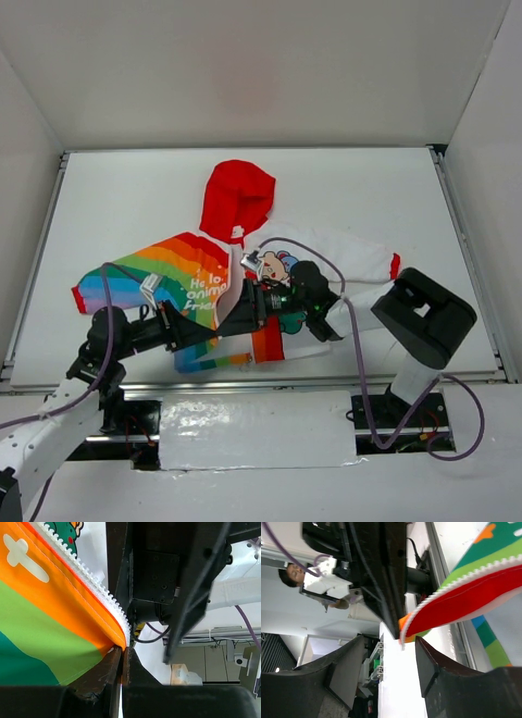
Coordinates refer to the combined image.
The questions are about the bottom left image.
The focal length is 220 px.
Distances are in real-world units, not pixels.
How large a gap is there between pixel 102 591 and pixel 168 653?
64mm

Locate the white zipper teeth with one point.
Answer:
(73, 564)

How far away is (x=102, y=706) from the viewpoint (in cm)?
6.5

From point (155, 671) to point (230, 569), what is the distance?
501mm

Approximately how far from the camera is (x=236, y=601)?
0.439 meters

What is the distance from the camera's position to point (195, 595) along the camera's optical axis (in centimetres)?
16.6

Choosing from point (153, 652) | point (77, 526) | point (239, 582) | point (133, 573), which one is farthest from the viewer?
point (153, 652)

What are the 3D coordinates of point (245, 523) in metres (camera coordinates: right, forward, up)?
(0.116, 0.219, 0.097)

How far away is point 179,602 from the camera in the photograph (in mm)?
151

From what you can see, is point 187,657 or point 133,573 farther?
point 187,657

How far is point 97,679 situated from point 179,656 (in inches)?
163.64

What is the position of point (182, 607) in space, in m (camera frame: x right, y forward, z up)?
(0.035, 0.149, 0.008)

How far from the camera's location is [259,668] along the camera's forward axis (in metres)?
0.721

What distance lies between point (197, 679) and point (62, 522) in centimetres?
90.4

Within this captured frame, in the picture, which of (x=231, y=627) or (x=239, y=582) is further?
(x=231, y=627)

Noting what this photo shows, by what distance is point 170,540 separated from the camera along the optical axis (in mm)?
174

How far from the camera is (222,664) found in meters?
3.725

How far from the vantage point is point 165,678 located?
0.896 m
